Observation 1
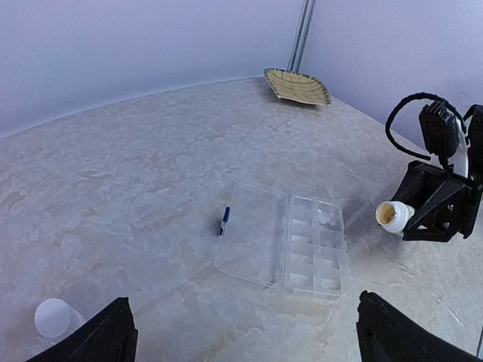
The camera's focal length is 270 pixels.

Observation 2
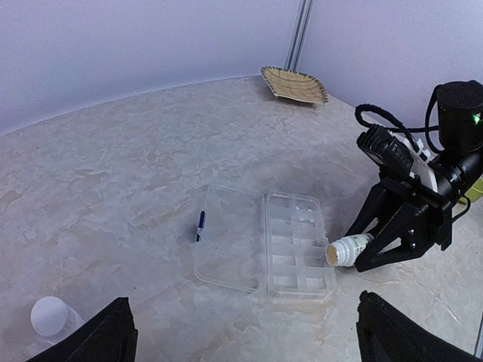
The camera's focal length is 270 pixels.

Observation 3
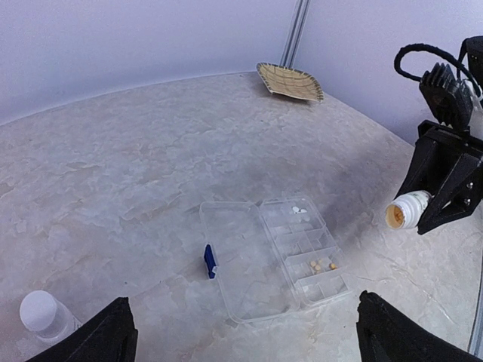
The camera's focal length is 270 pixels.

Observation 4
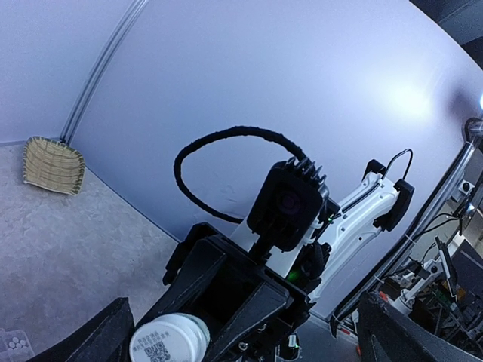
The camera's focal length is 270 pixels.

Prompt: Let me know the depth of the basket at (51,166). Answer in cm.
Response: Roughly 54.7cm.

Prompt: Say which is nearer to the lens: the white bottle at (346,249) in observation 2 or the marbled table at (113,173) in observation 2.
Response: The white bottle.

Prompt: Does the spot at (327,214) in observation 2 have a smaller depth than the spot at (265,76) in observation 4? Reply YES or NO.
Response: YES.

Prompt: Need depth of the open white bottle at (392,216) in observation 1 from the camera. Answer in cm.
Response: Roughly 21.3cm.

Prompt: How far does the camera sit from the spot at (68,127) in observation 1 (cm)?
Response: Roughly 39.0cm.

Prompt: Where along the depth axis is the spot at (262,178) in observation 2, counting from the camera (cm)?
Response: Roughly 36.1cm.

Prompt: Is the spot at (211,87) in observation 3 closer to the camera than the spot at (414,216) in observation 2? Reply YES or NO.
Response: NO.

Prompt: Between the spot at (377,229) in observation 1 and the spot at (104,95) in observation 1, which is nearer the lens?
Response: The spot at (377,229) in observation 1.

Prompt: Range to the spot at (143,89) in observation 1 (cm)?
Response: Roughly 55.1cm.

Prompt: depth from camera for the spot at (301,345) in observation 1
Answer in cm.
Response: Roughly 19.5cm.

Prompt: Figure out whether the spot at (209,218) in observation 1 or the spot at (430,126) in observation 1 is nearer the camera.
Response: The spot at (430,126) in observation 1.

